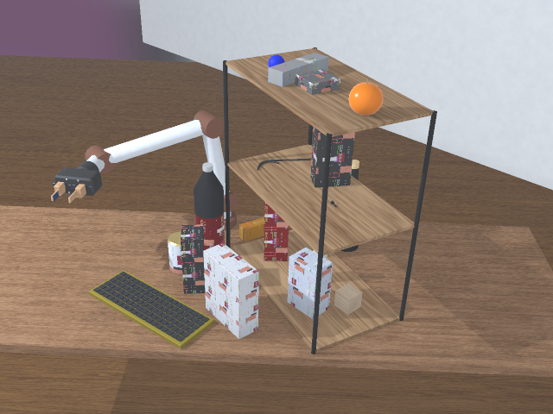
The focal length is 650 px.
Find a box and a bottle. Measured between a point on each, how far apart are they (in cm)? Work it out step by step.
Box: pixel (307, 282), depth ≈ 170.9 cm
Bottle: pixel (209, 207), depth ≈ 187.9 cm
Gap across the image ≈ 34.0 cm
Depth gap = 187.9 − 170.9 = 17.0 cm
Total distance = √(gap across the image² + depth gap²) = √(34.0² + 17.0²) = 38.0 cm
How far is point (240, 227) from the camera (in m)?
2.071
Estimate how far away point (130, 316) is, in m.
1.739
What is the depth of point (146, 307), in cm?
176.2
